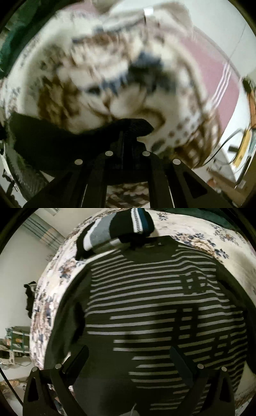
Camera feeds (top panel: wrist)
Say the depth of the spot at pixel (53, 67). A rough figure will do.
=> Around 9 cm.
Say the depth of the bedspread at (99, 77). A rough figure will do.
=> Around 9 cm.
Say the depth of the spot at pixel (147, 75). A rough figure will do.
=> Around 8 cm.
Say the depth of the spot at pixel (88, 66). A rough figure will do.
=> Around 9 cm.
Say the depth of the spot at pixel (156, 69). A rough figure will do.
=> Around 8 cm.
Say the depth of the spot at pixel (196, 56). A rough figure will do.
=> Around 8 cm.
